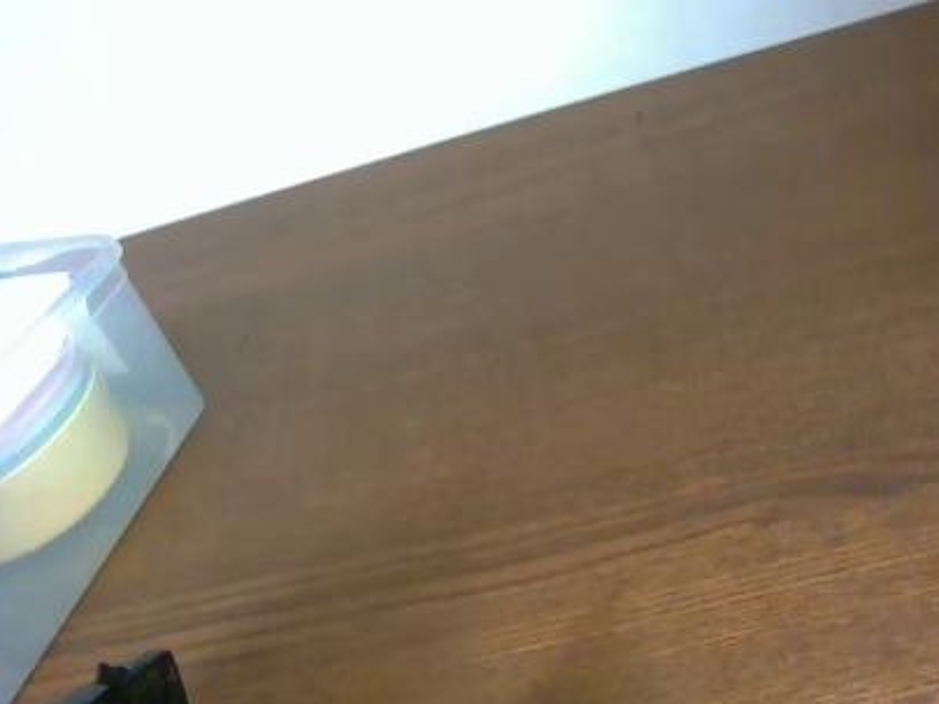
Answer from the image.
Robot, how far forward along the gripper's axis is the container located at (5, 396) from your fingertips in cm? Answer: 18.2
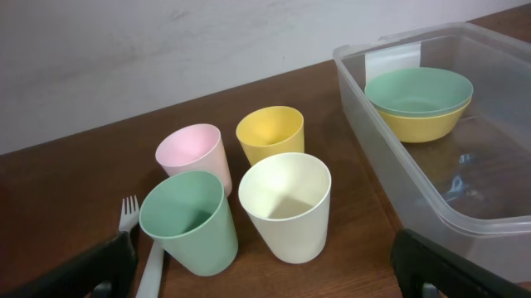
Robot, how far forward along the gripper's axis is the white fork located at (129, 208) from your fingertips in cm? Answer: 22.2
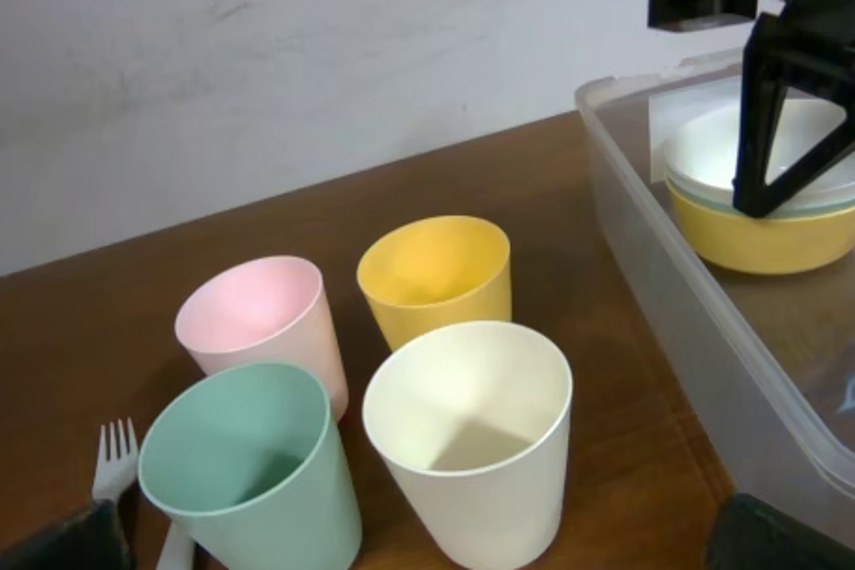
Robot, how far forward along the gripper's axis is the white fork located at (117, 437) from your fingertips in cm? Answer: 23.3
